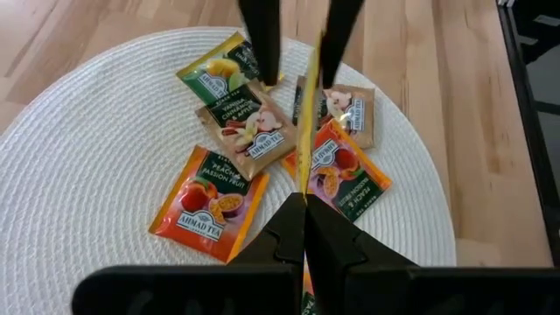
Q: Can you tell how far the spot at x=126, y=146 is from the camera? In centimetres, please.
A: roughly 22.8 centimetres
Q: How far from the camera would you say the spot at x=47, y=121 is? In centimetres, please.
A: roughly 22.6 centimetres
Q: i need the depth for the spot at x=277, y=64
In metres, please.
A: roughly 0.121 metres
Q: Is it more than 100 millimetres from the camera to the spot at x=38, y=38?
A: yep
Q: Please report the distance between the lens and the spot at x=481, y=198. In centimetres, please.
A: roughly 25.9 centimetres
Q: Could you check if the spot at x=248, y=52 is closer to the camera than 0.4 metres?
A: yep
